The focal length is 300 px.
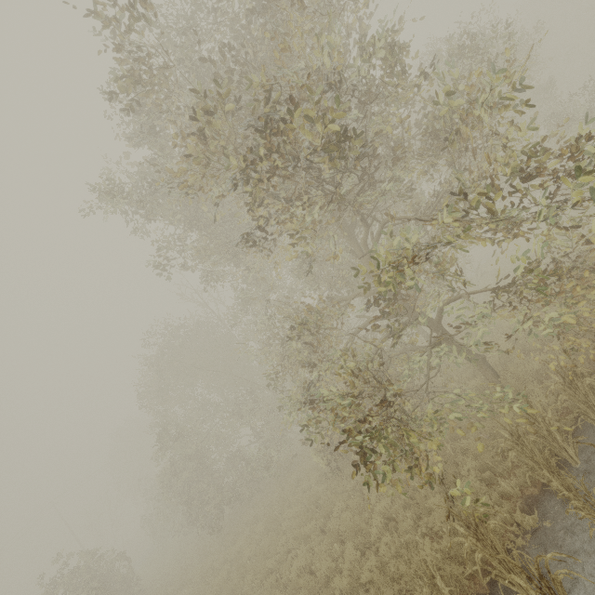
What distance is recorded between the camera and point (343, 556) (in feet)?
26.4

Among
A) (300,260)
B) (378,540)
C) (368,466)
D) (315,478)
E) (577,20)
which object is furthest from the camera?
(577,20)

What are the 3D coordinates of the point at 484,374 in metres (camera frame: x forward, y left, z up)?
(8.86, -5.58, -2.28)

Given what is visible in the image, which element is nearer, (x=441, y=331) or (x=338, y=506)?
(x=441, y=331)

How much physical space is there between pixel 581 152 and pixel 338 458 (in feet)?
40.6

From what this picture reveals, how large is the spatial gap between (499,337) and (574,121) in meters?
10.3

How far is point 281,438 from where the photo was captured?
1861 centimetres

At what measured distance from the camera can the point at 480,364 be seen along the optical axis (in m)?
8.87

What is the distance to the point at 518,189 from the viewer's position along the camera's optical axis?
15.0 feet

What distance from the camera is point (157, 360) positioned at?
62.0 feet

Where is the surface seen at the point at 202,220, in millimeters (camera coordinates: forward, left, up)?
(10531, 3373, 2715)

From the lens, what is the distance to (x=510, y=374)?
325 inches

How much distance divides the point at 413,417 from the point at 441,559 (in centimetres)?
275

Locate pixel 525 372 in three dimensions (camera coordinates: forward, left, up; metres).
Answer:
(8.32, -6.38, -2.09)

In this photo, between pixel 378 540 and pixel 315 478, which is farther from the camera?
pixel 315 478

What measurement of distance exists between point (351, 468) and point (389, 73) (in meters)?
12.7

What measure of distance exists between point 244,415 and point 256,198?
15178mm

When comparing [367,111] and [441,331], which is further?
[441,331]

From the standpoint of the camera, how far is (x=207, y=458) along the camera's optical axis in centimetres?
1773

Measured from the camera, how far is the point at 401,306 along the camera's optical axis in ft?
21.4

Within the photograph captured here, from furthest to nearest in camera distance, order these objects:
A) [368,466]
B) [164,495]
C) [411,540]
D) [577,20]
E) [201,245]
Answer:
1. [577,20]
2. [164,495]
3. [201,245]
4. [411,540]
5. [368,466]

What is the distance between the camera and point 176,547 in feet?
79.3
